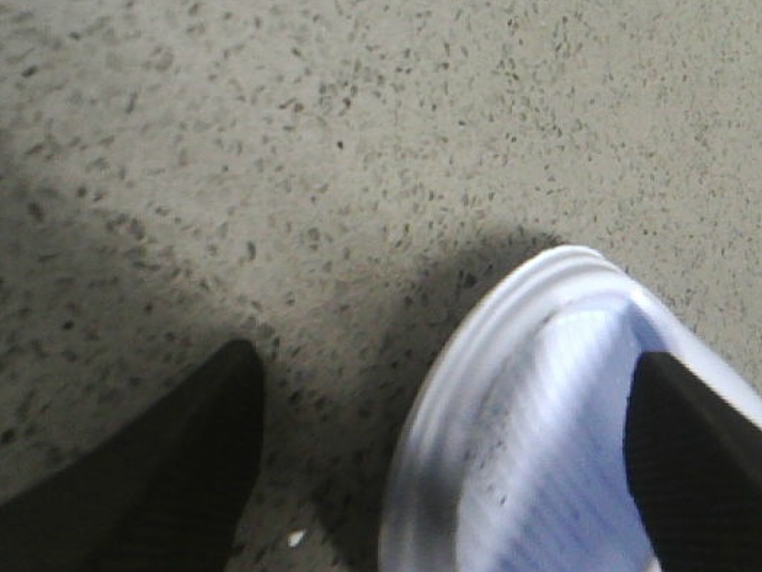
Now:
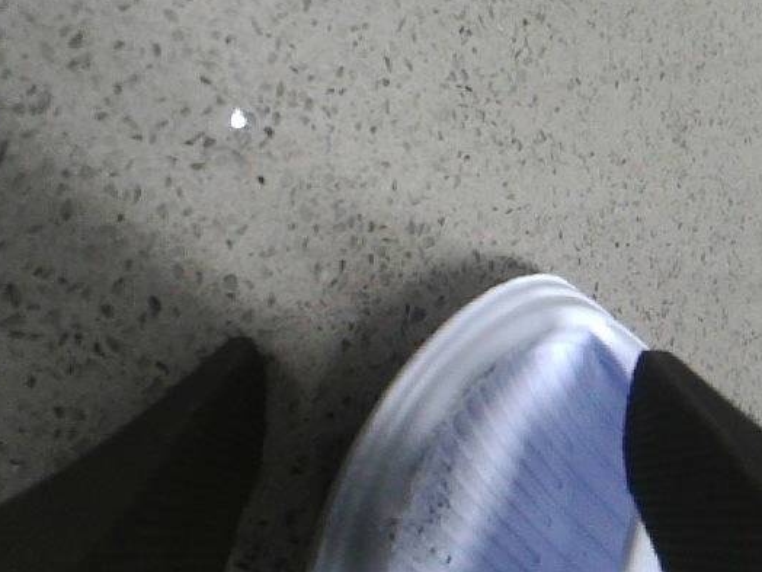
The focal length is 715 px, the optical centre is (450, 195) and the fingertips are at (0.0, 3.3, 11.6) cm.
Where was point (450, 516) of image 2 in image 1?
[506, 458]
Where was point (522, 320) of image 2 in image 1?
[565, 285]
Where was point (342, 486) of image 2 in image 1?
[409, 435]
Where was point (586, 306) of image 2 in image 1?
[622, 276]
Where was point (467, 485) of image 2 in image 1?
[519, 432]
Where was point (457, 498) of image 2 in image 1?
[511, 442]
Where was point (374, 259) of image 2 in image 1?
[433, 226]
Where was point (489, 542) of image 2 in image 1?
[536, 491]
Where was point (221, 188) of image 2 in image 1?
[308, 149]
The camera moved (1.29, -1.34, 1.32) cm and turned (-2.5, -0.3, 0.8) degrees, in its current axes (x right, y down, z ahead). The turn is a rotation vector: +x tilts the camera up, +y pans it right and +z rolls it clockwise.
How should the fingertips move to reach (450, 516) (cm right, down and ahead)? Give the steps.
Match in image 1: (506, 458)
Lens distortion: small
Without the rotation = (506, 458) rotated by (2.5, 0.3, -0.8) degrees = (512, 422)
Shift in y = 422 − 516 = -94 px
Pixels from centre = 422 − 195 = 227 px
Depth = (focal length × move down − pixels from centre × move ahead) ÷ shift = (715 × (-1.34) − 227 × 1.32) ÷ (-94) = (-958.1 − 299.64) ÷ (-94) = -1257.74 ÷ (-94) = 13.4 cm
Right of the camera = (x − centre x) × depth ÷ focal length = (450 − 450) × 13.4 ÷ 715 = 0.0 cm
Down from the camera = (y − centre y) × depth ÷ focal length = (516 − 195) × 13.4 ÷ 715 = 6.0 cm
Offset = (right, down, depth) − fingertips = (0.0, 6.0, 13.4) − (0.0, 3.3, 11.6) = (0.0, 2.7, 1.8) cm
Would the fingertips close on that exact spot? no
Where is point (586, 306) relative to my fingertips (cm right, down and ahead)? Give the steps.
Match in image 1: (622, 276)
Lens distortion: small
Without the rotation = (622, 276) rotated by (2.5, 0.3, -0.8) degrees = (626, 242)
Shift in y = 242 − 306 = -64 px
Pixels from centre = 242 − 195 = 47 px
Depth = (focal length × move down − pixels from centre × move ahead) ÷ shift = (715 × (-1.34) − 47 × 1.32) ÷ (-64) = (-958.1 − 62.04) ÷ (-64) = -1020.14 ÷ (-64) = 15.9 cm
Right of the camera = (x − centre x) × depth ÷ focal length = (586 − 450) × 15.9 ÷ 715 = 3.0 cm
Down from the camera = (y − centre y) × depth ÷ focal length = (306 − 195) × 15.9 ÷ 715 = 2.5 cm
Offset = (right, down, depth) − fingertips = (3.0, 2.5, 15.9) − (0.0, 3.3, 11.6) = (3.0, -0.8, 4.3) cm
Would the fingertips close on that exact spot? no
